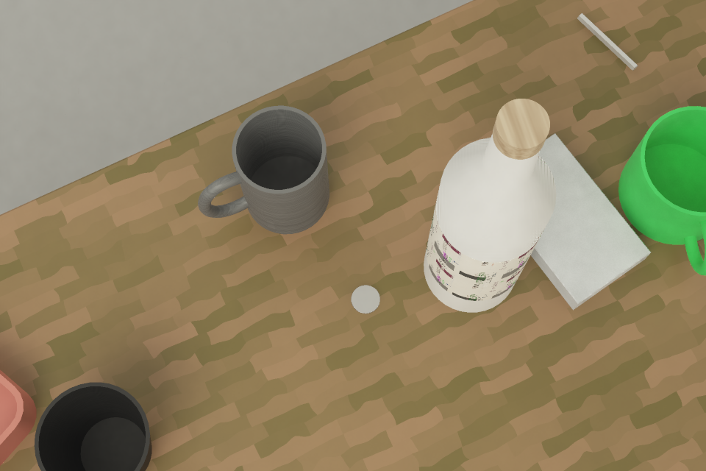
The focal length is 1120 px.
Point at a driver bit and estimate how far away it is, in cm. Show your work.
Location: (607, 42)
Opposite edges: (579, 15), (635, 68)
Size in the image = sqrt((635 - 579)^2 + (68 - 15)^2) = 77 px
Real size ≈ 6.7 cm
Depth = focal length * real size / size in the image = 1120 * 6.7 / 77 = 97.5 cm
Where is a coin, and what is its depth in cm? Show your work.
Location: (365, 299)
Opposite edges: (351, 299), (379, 299)
Size in the image = 379 - 351 = 28 px
Real size ≈ 2.3 cm
Depth = focal length * real size / size in the image = 1120 * 2.3 / 28 = 92.0 cm
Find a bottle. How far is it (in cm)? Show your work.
Location: (490, 211)
Opposite edges: (441, 178), (544, 230)
Size in the image = sqrt((544 - 441)^2 + (230 - 178)^2) = 115 px
Real size ≈ 7.4 cm
Depth = focal length * real size / size in the image = 1120 * 7.4 / 115 = 72.1 cm
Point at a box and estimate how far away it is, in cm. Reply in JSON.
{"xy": [582, 232], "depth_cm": 89.2}
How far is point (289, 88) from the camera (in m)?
0.95
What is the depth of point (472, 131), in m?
0.94
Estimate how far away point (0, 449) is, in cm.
83.8
